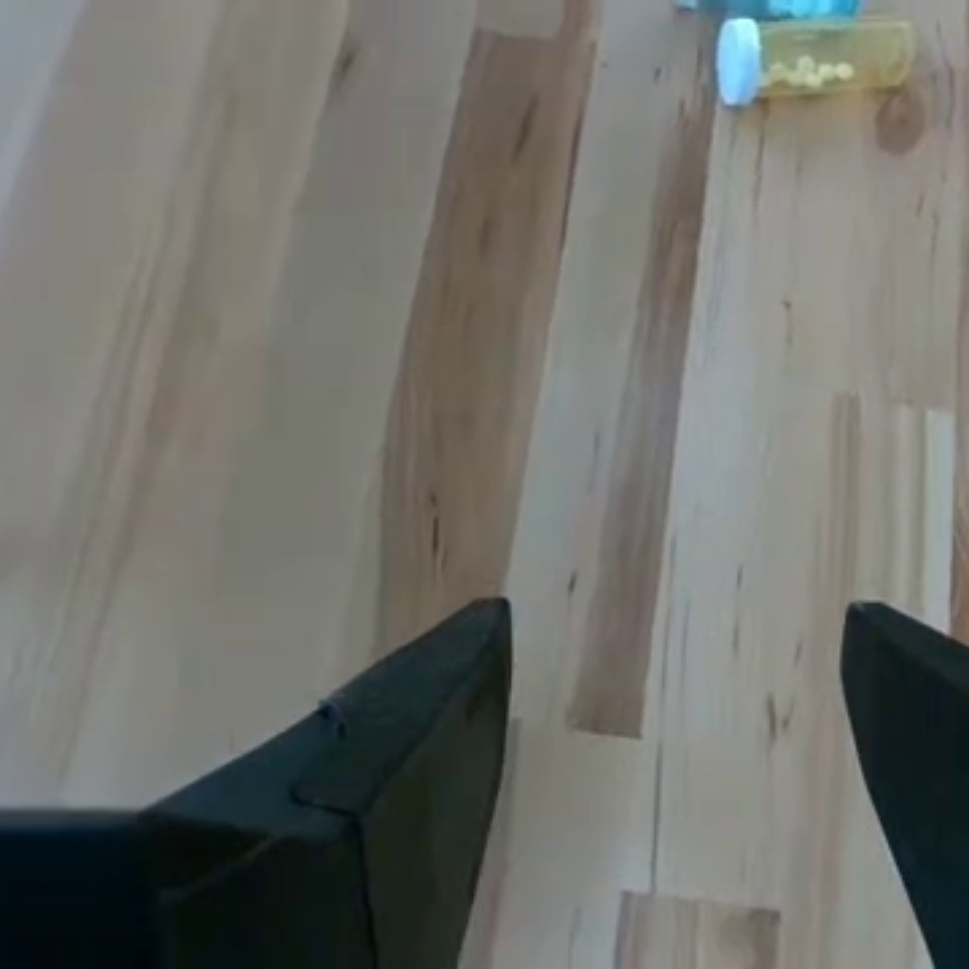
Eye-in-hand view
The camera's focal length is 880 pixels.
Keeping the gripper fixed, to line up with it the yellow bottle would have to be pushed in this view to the left.
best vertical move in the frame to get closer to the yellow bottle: up
